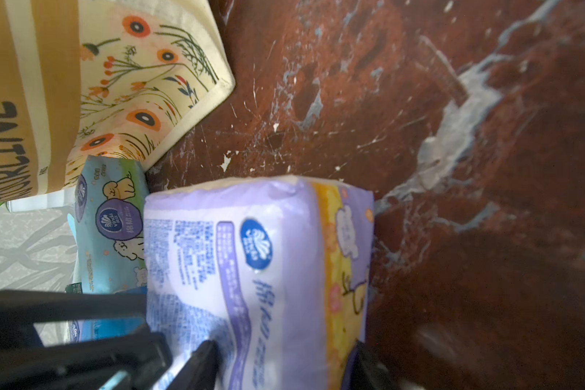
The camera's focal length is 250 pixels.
### Q: lateral offset of the lilac pack from the end effector's fingertips. Use m. Use a full sentence.
Measured left/right from the fingertips, the lilac pack sits 0.007 m left.

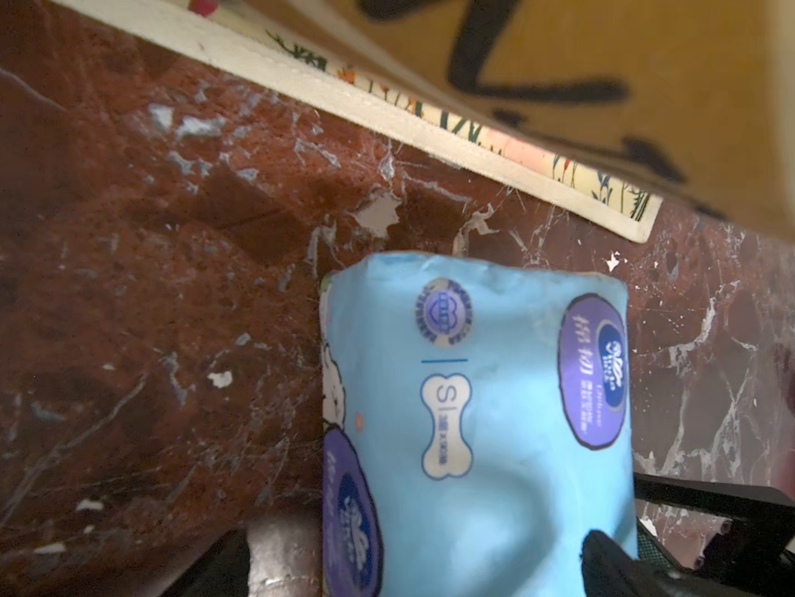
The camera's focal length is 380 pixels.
### Q: lateral offset of the light blue tissue pack from the end effector's fingertips. Use m. Use a full sentence.
Measured left/right from the fingertips, the light blue tissue pack sits 0.015 m right.

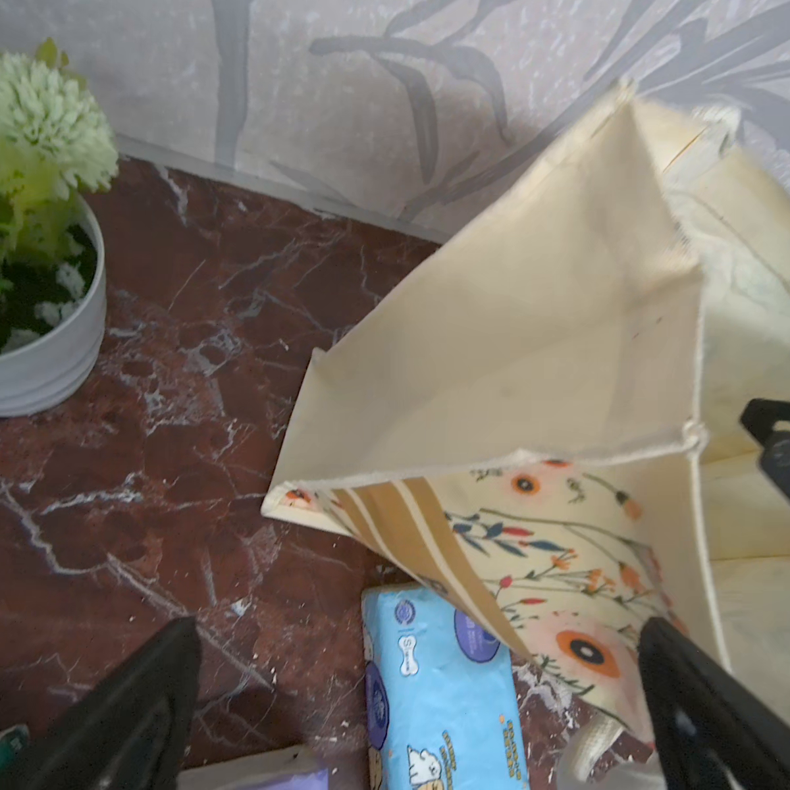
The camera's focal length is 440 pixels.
### Q: lateral offset of the light blue tissue pack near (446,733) from the end effector's fingertips. Use m. Use a full sentence.
Measured left/right from the fingertips, the light blue tissue pack sits 0.015 m right.

